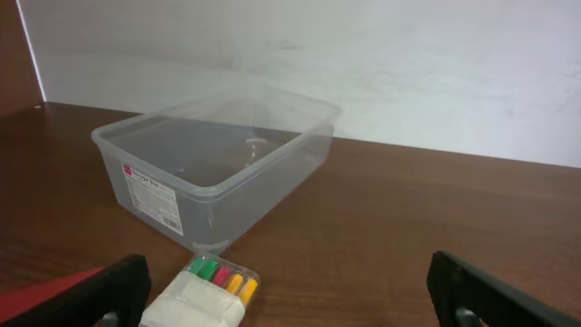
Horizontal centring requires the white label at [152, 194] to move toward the right.
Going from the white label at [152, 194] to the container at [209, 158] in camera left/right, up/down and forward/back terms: 0.00 m right, 0.04 m up and 0.20 m forward.
